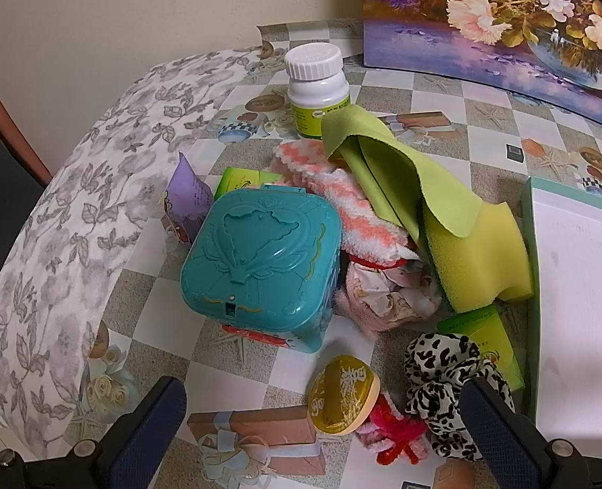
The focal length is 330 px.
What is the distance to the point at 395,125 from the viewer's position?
334mm

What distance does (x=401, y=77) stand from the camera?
39.0cm

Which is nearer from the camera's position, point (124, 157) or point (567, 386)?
point (567, 386)

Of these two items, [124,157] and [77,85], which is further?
[77,85]

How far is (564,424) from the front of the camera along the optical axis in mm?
148

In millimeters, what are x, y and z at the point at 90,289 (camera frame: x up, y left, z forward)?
(-40, 227, 292)

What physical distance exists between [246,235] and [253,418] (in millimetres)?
128

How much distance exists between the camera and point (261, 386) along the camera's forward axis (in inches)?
8.39

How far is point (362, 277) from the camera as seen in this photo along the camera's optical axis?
8.46 inches

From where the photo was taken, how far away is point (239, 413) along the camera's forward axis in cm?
20.4

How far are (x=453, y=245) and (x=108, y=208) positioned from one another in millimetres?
376

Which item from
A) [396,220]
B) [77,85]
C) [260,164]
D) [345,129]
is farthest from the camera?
[77,85]

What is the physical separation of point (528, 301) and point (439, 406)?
12.2 cm

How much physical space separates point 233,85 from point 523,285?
457 millimetres

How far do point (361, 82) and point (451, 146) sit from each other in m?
0.164

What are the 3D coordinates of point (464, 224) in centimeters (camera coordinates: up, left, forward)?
(1.3, -8.8, 15.9)

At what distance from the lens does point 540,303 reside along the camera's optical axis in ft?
0.572

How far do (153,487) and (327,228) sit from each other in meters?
0.233

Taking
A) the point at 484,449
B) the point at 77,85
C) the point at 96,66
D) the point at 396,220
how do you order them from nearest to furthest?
the point at 484,449 → the point at 396,220 → the point at 96,66 → the point at 77,85

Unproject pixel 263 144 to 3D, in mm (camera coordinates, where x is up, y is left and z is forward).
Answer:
(114, 42, 351)

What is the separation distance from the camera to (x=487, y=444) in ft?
0.238

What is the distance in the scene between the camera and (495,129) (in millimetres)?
311
